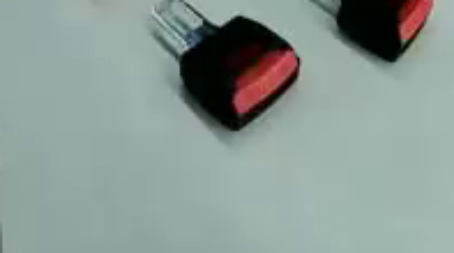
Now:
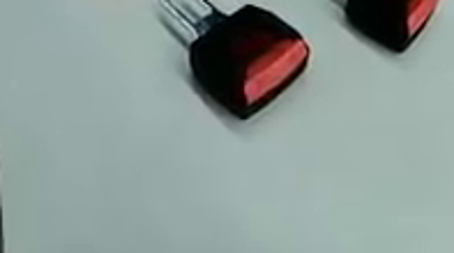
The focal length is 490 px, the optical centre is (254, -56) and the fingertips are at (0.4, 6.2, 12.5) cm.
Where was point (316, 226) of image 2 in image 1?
[308, 236]
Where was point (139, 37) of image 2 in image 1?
[131, 50]
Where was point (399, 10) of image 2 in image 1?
[391, 19]
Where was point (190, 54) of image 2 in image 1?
[181, 65]
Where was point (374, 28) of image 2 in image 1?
[366, 38]
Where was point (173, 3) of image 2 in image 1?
[164, 15]
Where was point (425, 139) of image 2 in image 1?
[417, 148]
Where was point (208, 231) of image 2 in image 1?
[199, 241]
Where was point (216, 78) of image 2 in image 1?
[207, 90]
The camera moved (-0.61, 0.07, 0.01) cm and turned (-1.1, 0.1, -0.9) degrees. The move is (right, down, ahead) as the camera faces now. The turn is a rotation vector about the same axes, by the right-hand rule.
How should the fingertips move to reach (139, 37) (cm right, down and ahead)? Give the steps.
In image 1: (131, 50)
Lens distortion: too large to triangulate
Depth by eye: about 27.3 cm
Right of the camera: about -6.6 cm
Down from the camera: about 5.4 cm
From the fingertips = (right, down, depth) - fingertips = (-6.6, 5.4, 27.3) - (0.4, 6.2, 12.5) = (-7.0, -0.8, 14.8) cm
Would the fingertips close on that exact spot? no
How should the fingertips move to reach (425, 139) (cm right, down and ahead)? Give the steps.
In image 1: (417, 148)
Lens distortion: significant, but it mostly cancels in the depth
With the camera's turn undone = (417, 148) rotated by (1.1, -0.1, 0.9) degrees = (412, 139)
Shift in x = 412 - 425 = -13 px
Pixels from centre = 412 - 254 = 158 px
Depth = (focal length * move right - pixels from centre * move ahead) / shift = (490 * (-0.61) - 158 * 0.01) / (-13) = (-298.9 - 1.58) / (-13) = -300.48 / (-13) = 23.1 cm
Right of the camera: about 9.0 cm
Down from the camera: about 10.3 cm
From the fingertips = (right, down, depth) - fingertips = (9.0, 10.3, 23.1) - (0.4, 6.2, 12.5) = (8.6, 4.1, 10.6) cm
Would the fingertips close on that exact spot? no
